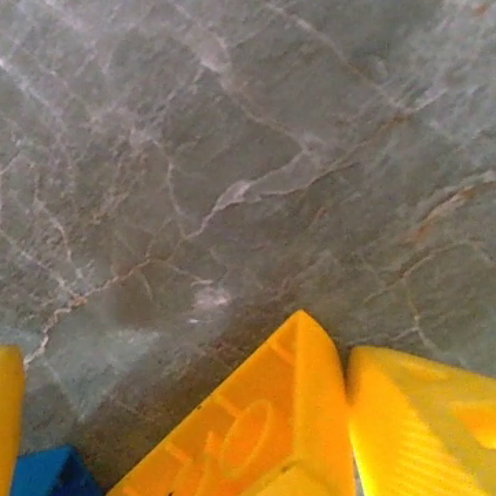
[request] Left or right of the gripper: the yellow brick at 263,429?
[reply] Right
